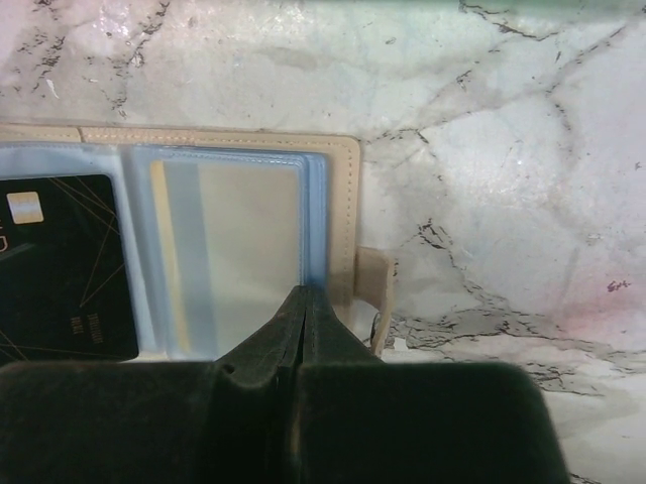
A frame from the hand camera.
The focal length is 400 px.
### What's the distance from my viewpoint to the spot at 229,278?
15.7cm

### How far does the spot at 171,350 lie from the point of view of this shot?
17.8cm

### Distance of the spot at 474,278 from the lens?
15.0cm

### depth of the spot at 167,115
14.0cm

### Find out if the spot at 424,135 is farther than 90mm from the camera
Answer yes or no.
yes

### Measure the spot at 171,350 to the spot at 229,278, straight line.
5.1cm

